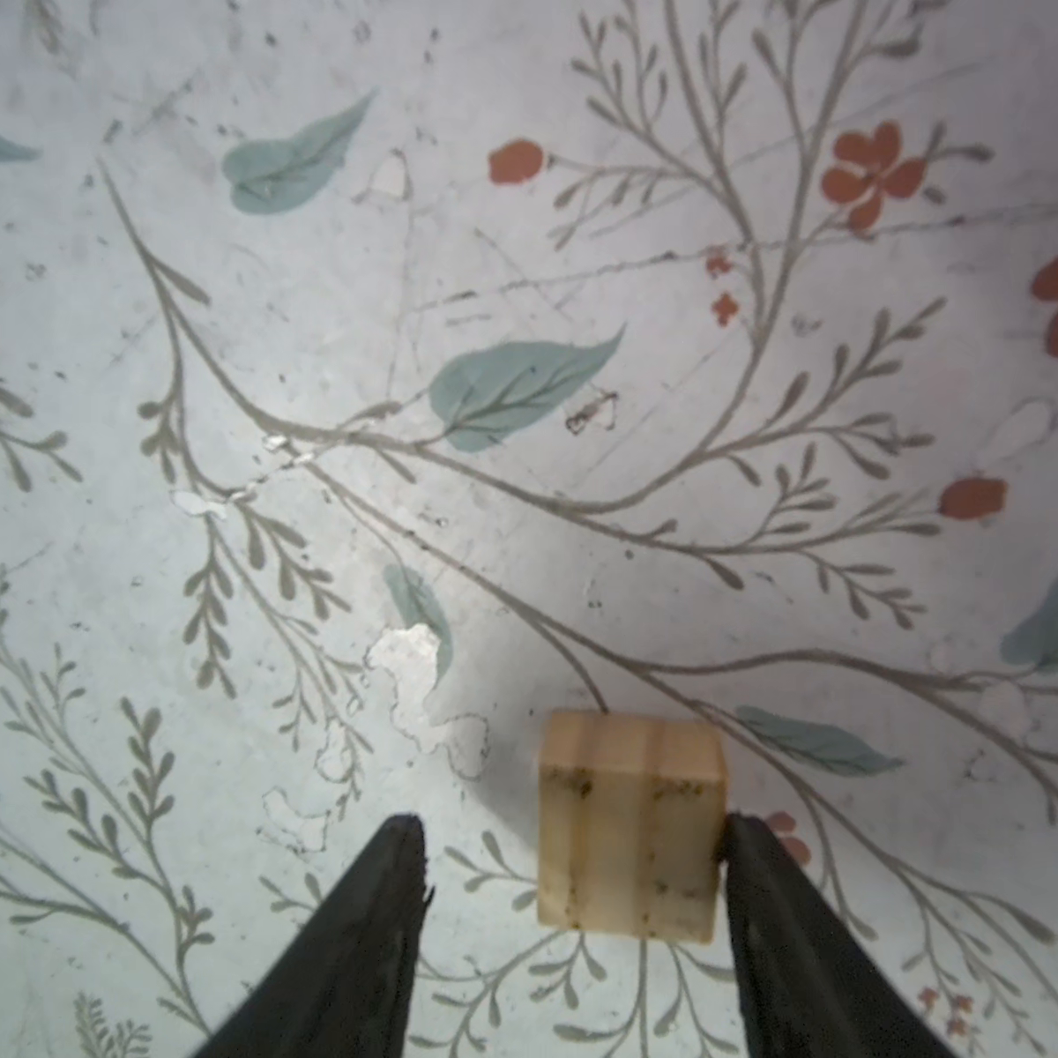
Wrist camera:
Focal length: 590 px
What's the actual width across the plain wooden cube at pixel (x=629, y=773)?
2.9 cm
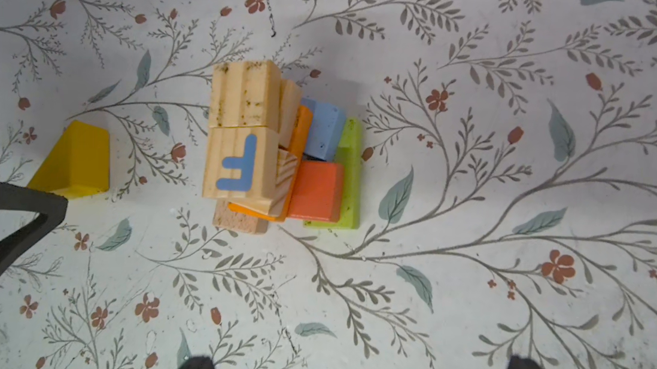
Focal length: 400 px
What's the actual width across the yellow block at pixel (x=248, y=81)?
3.2 cm
